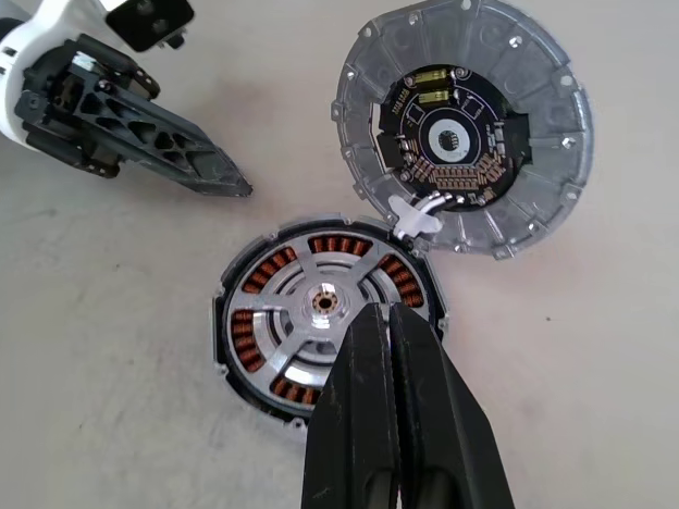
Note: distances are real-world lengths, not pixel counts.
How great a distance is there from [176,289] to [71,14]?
13.3cm

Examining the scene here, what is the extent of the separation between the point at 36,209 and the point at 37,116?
83 mm

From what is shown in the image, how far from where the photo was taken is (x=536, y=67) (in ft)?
0.386

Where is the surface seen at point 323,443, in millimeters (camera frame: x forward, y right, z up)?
(65, -2, -29)

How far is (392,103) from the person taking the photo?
6.00 inches

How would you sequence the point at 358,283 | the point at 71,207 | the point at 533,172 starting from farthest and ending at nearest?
1. the point at 71,207
2. the point at 358,283
3. the point at 533,172

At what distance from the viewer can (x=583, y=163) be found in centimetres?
12.1

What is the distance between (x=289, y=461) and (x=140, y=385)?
71 mm

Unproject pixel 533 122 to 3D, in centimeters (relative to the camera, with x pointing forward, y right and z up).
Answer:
(12.6, 5.7, 3.9)

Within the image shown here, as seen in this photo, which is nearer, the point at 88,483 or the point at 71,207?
the point at 88,483

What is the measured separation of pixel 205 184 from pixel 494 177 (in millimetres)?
141

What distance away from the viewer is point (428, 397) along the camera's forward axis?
68 millimetres

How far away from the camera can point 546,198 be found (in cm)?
13.3

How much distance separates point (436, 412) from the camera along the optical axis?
0.065 meters

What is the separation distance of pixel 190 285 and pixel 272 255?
55 millimetres

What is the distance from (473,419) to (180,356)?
15.0 centimetres

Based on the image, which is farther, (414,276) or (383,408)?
(414,276)

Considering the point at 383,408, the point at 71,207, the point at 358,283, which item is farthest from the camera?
the point at 71,207

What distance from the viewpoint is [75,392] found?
17.9 cm

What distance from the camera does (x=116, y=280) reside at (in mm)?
211

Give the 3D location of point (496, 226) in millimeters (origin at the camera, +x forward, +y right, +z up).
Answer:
(150, 55, 10)

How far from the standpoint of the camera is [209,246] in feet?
0.717

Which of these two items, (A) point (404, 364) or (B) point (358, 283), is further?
(B) point (358, 283)
